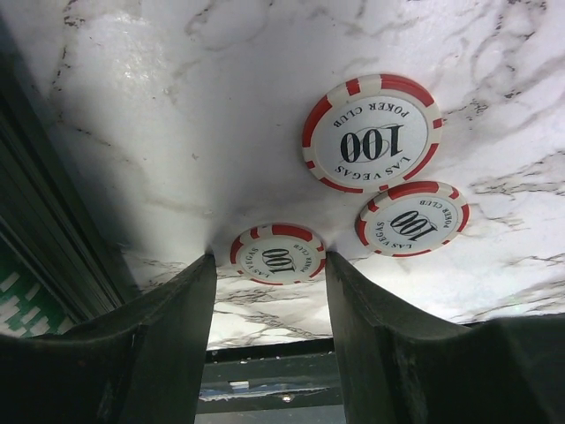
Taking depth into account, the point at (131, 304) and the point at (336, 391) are 25 cm apart.
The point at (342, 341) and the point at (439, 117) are 7 cm apart.
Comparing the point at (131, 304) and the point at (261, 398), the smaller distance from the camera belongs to the point at (131, 304).
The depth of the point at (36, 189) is 9 cm.
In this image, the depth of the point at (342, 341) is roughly 10 cm.
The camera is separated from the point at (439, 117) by 10 cm.
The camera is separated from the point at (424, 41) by 8 cm.
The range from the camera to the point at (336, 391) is 29 cm.
